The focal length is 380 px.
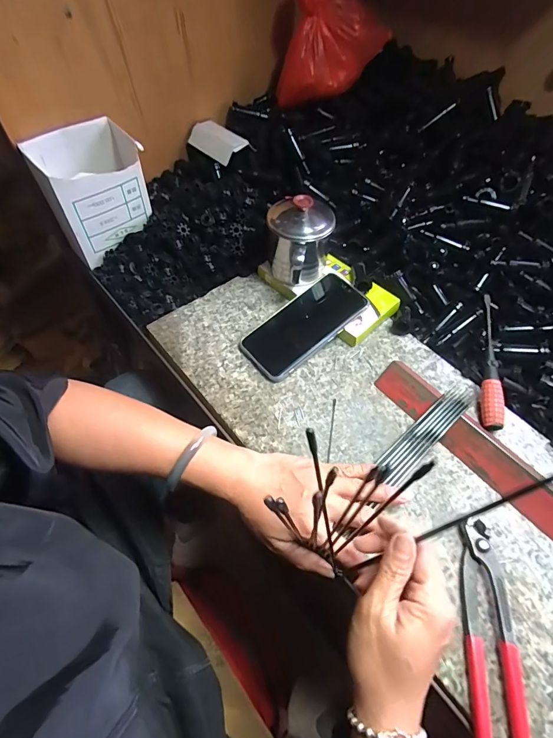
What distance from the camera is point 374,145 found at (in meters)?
0.584

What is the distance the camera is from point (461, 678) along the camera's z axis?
29.8 centimetres

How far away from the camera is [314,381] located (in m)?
0.448

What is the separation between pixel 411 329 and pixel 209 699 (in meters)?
0.445

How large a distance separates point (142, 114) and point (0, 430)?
0.482m

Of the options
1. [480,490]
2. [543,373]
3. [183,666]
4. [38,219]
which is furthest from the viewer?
[38,219]

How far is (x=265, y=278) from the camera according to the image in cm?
54.2

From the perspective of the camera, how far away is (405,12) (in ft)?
2.184

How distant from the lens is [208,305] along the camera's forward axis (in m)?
0.513

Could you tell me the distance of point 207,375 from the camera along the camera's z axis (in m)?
0.450

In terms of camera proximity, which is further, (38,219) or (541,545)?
(38,219)

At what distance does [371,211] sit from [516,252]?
0.638ft

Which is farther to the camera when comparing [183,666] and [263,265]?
[263,265]

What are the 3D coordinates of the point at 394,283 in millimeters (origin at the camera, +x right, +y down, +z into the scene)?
(157, -114, 504)

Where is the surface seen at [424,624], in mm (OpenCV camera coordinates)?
(93, 161, 239)

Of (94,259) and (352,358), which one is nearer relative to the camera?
(352,358)

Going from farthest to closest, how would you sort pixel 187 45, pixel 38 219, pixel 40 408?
pixel 38 219
pixel 187 45
pixel 40 408

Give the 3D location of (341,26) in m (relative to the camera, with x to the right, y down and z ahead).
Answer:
(0.091, -0.477, 0.529)

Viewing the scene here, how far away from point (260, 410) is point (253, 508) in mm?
116

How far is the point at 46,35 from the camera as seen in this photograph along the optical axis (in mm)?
387

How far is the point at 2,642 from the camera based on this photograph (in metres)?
0.202

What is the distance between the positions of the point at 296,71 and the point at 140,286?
392mm

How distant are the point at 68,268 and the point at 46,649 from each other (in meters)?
0.928
